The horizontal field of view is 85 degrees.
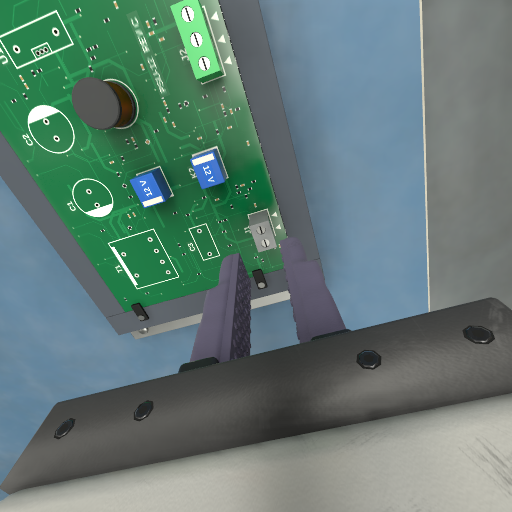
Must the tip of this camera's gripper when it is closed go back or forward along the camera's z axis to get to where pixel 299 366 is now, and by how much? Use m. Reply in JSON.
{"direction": "back", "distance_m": 0.094}

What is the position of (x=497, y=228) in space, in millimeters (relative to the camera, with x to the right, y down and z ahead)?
(962, -110, 1098)

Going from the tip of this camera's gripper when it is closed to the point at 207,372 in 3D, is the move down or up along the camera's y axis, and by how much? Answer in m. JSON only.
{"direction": "down", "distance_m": 0.025}

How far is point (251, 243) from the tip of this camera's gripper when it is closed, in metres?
0.06

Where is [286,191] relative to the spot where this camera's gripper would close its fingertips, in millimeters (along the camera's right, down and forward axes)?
(16, -47, 37)

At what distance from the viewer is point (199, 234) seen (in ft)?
0.67

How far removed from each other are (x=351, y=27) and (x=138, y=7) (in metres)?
0.12

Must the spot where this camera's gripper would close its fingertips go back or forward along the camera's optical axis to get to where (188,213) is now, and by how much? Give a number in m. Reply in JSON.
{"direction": "forward", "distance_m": 0.043}

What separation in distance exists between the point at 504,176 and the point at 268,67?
1245 mm

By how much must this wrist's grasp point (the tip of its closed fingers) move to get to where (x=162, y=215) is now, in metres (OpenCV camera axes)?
(-0.071, -0.032, 0.044)

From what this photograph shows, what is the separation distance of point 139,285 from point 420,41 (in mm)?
256

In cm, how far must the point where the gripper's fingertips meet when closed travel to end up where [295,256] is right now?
3.0

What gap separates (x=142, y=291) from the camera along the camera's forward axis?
0.745ft

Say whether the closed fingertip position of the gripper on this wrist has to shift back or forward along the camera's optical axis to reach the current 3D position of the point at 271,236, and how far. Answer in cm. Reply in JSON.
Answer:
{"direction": "forward", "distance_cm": 3.0}

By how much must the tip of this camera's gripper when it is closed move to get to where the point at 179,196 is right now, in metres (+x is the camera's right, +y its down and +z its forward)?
(-0.057, -0.044, 0.038)

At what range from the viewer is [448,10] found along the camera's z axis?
78.1 cm

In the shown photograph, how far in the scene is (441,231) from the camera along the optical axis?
110.1 centimetres

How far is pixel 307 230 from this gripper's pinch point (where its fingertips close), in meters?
0.06

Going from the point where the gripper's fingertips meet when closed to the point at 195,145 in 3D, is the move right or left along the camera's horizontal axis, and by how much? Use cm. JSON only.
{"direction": "left", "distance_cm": 4.3}

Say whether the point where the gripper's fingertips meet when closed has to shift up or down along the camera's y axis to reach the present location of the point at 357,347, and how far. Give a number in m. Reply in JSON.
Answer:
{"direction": "down", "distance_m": 0.016}
